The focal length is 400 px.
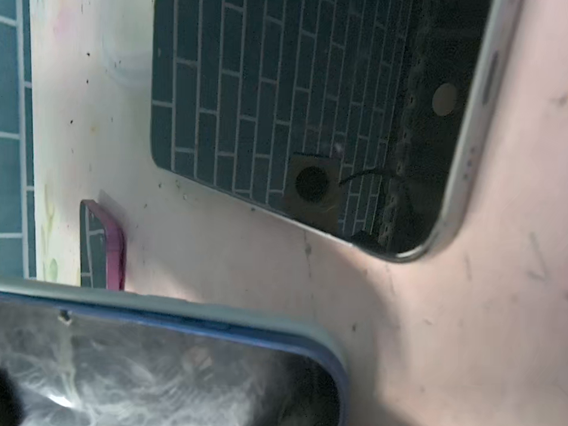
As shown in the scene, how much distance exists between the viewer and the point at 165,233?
0.663ft

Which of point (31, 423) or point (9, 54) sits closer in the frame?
point (31, 423)

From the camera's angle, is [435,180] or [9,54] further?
[9,54]

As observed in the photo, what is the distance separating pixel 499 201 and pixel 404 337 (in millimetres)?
35

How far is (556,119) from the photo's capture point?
0.230 feet

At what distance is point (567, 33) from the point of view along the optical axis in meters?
0.07

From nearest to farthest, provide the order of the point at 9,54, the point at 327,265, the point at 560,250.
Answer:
the point at 560,250, the point at 327,265, the point at 9,54

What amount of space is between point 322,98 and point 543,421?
0.08 metres

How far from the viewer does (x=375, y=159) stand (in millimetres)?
94

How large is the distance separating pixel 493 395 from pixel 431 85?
0.192ft

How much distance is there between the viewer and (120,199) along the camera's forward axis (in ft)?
0.84

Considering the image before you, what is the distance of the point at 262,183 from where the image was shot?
0.411ft

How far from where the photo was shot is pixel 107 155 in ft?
0.91

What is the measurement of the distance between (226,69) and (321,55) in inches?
1.73

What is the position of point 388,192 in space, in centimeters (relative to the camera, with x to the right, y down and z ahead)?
(2.4, -0.4, 9.1)

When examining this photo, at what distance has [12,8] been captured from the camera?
0.55m

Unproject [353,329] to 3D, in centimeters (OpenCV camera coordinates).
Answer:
(1.9, 2.9, 10.3)

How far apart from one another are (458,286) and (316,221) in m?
0.04

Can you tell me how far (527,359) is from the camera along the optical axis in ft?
0.23

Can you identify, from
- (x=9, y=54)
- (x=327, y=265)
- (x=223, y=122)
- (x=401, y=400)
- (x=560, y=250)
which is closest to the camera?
(x=560, y=250)

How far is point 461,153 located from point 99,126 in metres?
0.27

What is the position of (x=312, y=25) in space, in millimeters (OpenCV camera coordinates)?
(8, -42, 109)
